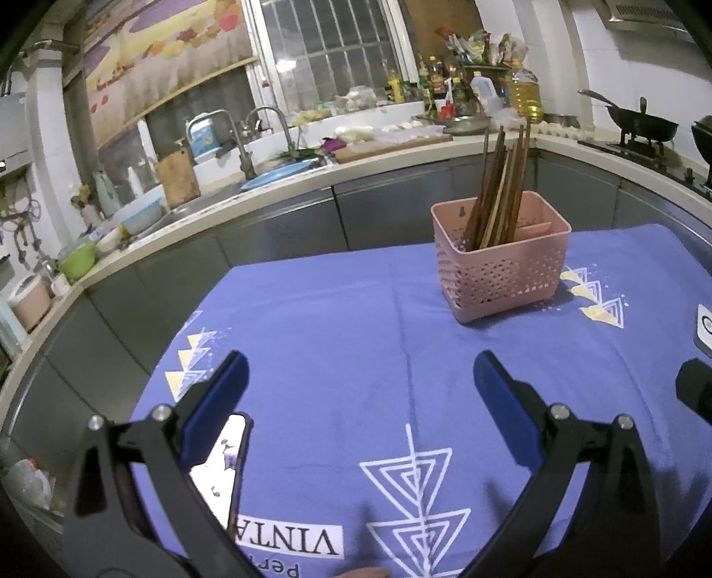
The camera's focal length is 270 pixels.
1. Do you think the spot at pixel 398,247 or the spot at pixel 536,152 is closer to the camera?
spot at pixel 398,247
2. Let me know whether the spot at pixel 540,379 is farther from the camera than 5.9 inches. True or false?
True.
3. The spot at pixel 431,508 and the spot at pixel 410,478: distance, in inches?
1.4
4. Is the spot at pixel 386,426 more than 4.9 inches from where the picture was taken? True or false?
True.
